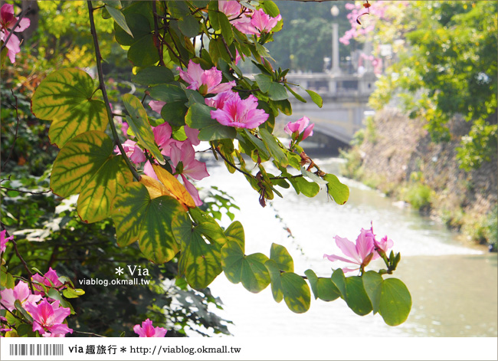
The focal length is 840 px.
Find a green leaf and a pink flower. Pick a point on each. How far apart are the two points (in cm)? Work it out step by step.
Green leaf: pixel (90, 174), depth ~ 105.8 cm
Pink flower: pixel (361, 249), depth ~ 106.4 cm
Difference in the image plane ~ 35.5 cm
Depth difference = 106.4 - 105.8 = 0.6 cm
Total distance = sqrt(difference in the image plane**2 + depth difference**2) = sqrt(35.5**2 + 0.6**2) = 35.5 cm
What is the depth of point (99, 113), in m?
1.10
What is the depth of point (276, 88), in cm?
113.8
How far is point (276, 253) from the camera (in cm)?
110.1
